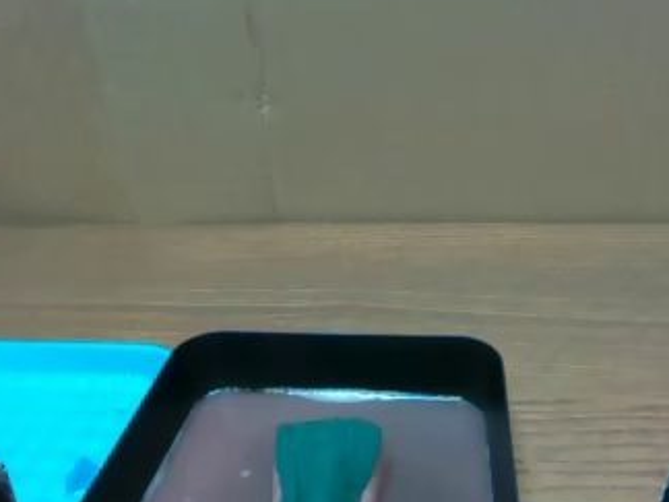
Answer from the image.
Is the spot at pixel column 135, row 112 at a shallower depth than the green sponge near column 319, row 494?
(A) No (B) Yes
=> A
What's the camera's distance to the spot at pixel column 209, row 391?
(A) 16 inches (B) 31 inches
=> A
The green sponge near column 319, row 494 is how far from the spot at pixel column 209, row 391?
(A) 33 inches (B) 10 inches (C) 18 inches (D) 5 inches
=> D
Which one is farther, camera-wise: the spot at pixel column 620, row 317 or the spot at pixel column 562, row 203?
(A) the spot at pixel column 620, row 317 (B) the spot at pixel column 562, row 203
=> B
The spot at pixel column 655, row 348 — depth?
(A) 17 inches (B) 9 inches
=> A
